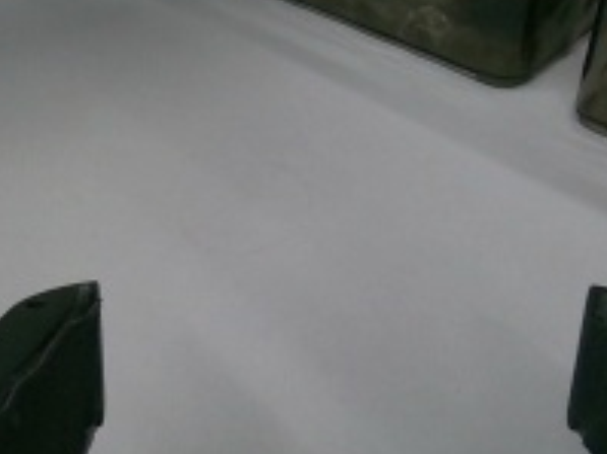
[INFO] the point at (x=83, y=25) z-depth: 0.288 m
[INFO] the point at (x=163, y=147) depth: 0.219 m
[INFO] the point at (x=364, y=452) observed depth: 0.135 m
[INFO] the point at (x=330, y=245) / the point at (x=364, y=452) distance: 0.061 m
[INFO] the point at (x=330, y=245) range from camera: 0.180 m
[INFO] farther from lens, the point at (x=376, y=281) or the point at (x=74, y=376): The point at (x=376, y=281)
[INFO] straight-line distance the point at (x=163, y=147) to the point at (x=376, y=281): 0.091 m
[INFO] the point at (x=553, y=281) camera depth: 0.164 m
